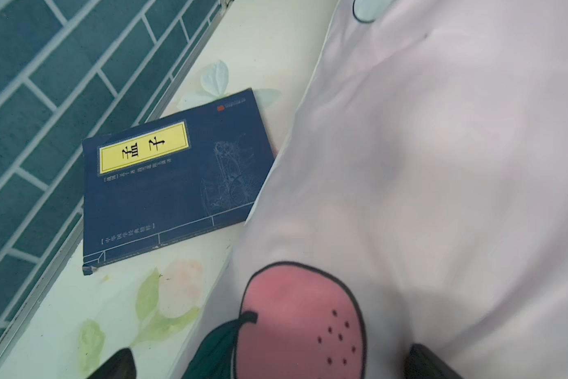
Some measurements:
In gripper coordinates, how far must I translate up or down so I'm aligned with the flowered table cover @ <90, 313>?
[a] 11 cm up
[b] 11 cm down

b

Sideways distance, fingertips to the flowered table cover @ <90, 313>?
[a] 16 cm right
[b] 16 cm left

b

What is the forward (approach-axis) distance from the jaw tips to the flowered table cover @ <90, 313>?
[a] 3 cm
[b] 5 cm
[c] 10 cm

c

